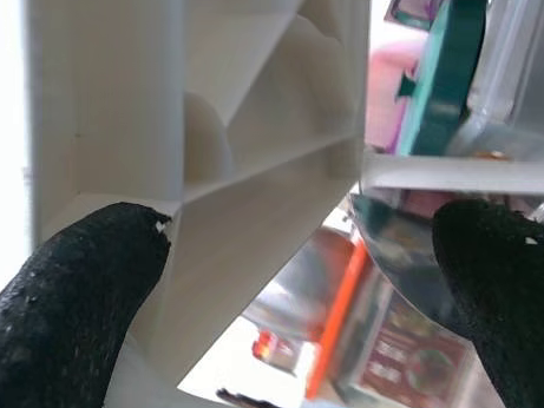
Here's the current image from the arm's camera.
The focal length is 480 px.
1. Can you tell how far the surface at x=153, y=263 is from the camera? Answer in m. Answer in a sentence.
The surface at x=153, y=263 appears at a camera distance of 0.09 metres.
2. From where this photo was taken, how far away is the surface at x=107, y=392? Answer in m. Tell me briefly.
The depth of the surface at x=107, y=392 is 0.08 metres.
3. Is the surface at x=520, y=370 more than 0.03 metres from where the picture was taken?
yep
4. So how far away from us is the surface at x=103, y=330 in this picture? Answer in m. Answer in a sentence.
In camera coordinates, the surface at x=103, y=330 has a depth of 0.07 metres.
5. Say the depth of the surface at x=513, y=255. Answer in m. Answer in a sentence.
By my estimate, the surface at x=513, y=255 is 0.08 metres from the camera.
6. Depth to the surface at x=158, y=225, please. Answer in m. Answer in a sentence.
The range from the camera to the surface at x=158, y=225 is 0.09 metres.
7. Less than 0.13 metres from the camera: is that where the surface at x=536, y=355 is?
yep
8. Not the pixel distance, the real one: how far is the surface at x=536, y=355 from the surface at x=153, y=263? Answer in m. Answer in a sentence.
The 3D distance between the surface at x=536, y=355 and the surface at x=153, y=263 comes to 0.06 metres.
